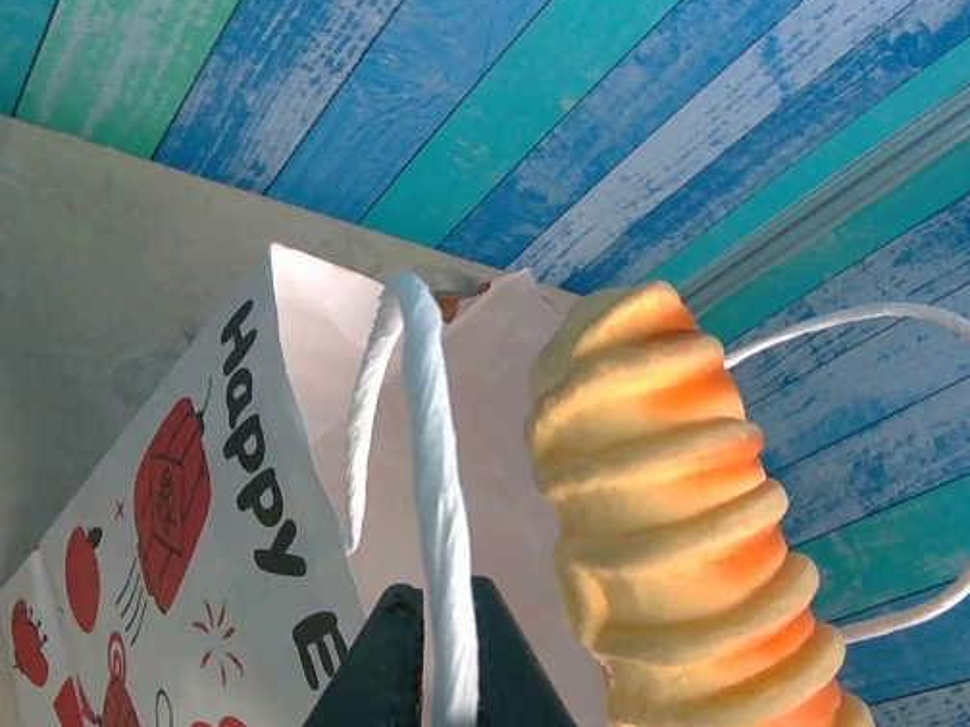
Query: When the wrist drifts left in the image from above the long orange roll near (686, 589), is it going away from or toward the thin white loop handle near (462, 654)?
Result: toward
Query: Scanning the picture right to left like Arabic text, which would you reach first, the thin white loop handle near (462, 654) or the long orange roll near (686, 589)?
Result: the long orange roll
